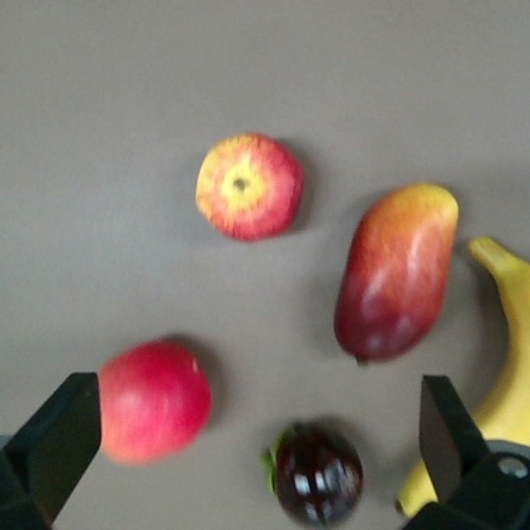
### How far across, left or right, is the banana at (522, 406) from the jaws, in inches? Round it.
right: 6 in

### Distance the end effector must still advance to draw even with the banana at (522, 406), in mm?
~166 mm

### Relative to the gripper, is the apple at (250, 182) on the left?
yes

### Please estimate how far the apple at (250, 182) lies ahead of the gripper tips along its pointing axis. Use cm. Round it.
~17 cm

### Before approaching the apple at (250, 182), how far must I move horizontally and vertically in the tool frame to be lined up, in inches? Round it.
left: 1 in, then up: 2 in

